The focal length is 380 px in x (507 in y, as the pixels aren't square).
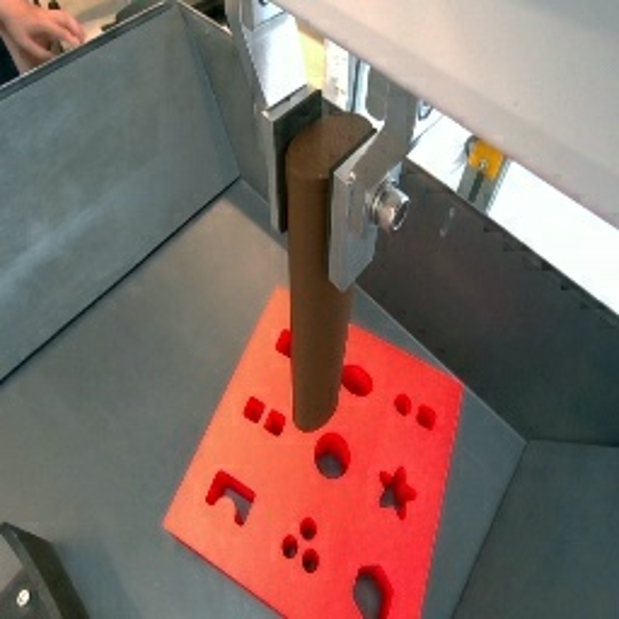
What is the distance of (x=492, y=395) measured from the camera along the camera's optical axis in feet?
1.466

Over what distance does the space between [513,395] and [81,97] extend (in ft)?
1.969

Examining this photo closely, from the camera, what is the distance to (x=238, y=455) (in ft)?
1.217

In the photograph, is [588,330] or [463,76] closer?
[463,76]

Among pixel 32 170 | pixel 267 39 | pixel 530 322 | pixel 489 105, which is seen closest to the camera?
pixel 489 105

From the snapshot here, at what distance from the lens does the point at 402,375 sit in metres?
0.414

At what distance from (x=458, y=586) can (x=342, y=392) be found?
183mm

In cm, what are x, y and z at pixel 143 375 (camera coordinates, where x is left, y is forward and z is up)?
(19.3, 45.8, -6.1)

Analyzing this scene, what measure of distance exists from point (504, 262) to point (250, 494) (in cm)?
30.7

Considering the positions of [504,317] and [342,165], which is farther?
[504,317]

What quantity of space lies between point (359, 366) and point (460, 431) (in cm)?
13.9

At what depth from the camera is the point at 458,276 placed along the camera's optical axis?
41.8cm

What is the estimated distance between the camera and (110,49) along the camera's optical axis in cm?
50.1

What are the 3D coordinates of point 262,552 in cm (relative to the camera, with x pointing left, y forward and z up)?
(3.6, 33.5, -16.3)

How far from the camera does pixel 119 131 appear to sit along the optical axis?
20.08 inches

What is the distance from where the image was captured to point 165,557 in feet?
1.231

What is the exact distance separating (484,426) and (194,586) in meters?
0.345

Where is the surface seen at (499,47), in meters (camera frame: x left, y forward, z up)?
(-0.032, 0.061, 0.032)

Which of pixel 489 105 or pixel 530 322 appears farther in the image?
pixel 530 322

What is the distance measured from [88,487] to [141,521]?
0.221 feet

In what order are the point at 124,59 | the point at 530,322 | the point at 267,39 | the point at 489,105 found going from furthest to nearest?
the point at 124,59 → the point at 530,322 → the point at 267,39 → the point at 489,105

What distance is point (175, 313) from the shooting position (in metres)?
0.497

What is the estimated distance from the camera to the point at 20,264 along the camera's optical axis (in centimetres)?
45.2
